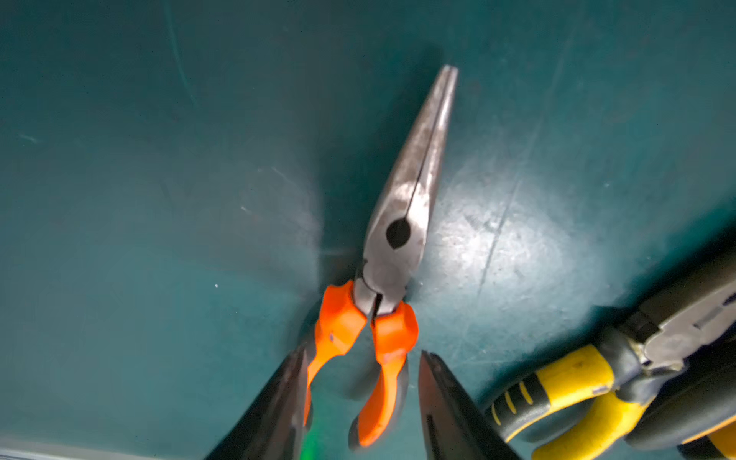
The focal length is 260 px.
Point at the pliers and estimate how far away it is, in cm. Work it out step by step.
Location: (617, 371)
Edges: (607, 328), (652, 399)
Size in the image = √((652 − 607)² + (399 − 328)²) = 84 px
Physical size ≈ 3.5 cm
Depth = focal length × physical size / size in the image = 260 × 3.5 / 84 = 10.8 cm
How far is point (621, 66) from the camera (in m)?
0.07
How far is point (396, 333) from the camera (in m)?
0.10
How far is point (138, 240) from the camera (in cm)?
11.2
